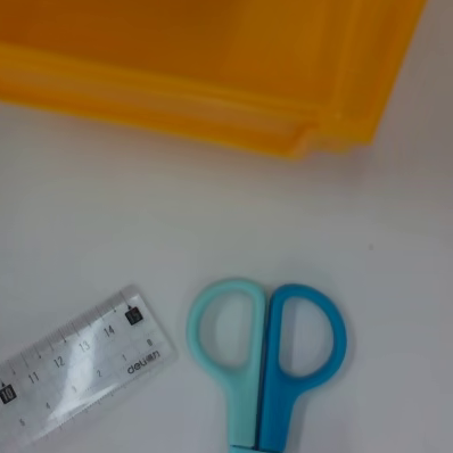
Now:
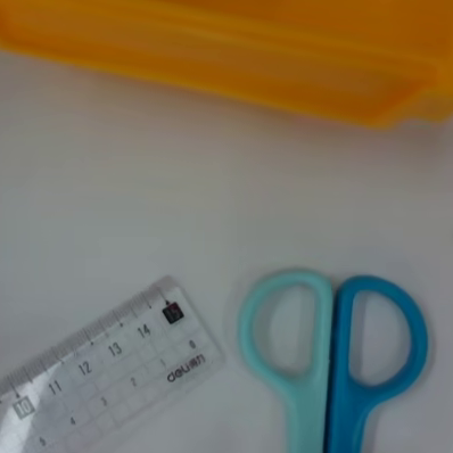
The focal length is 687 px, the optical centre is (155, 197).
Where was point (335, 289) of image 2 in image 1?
[268, 296]
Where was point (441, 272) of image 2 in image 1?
[359, 281]
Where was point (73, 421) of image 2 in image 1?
[48, 406]
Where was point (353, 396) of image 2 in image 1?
[282, 387]
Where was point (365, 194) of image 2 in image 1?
[296, 215]
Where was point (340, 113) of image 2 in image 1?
[261, 148]
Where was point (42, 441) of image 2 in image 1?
[22, 422]
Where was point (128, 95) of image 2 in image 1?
[99, 133]
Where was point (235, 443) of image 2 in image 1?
[183, 425]
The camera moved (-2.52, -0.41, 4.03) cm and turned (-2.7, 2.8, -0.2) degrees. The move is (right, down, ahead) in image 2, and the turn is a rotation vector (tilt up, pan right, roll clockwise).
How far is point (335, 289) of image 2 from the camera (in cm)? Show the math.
Same point in image 1: (268, 296)
Lens distortion: small
Corrected for the turn = (268, 296) rotated by (2.7, -2.8, 0.2) degrees = (233, 263)
Disparity in x = 233 - 335 = -102 px
Pixels from centre = 233 - 155 = 78 px
Depth = (focal length · move right - pixels from centre · move ahead) / disparity = (687 · (-2.52) - 78 · 4.03) / (-102) = (-1731.24 - 314.34) / (-102) = -2045.58 / (-102) = 20.1 cm
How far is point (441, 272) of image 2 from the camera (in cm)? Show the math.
Same point in image 1: (359, 281)
Lens distortion: small
Corrected for the turn = (359, 281) rotated by (2.7, -2.8, 0.2) degrees = (322, 248)
Disparity in x = 322 - 441 = -119 px
Pixels from centre = 322 - 155 = 167 px
Depth = (focal length · move right - pixels from centre · move ahead) / disparity = (687 · (-2.52) - 167 · 4.03) / (-119) = (-1731.24 - 673.01) / (-119) = -2404.25 / (-119) = 20.2 cm
